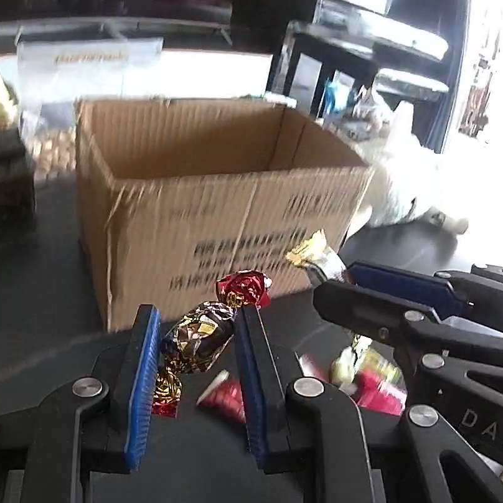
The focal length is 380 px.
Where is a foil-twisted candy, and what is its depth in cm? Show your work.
Location: (240, 289)
Edge pixels: (216, 289), (267, 289)
Span in the image = 267 - 216 = 51 px
Real span: about 1.9 cm
Depth = focal length * real span / span in the image = 380 * 1.9 / 51 = 14.2 cm
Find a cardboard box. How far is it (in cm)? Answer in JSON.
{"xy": [192, 193], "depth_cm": 24.7}
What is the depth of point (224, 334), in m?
0.119
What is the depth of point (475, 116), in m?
2.886
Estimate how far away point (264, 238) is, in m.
0.304
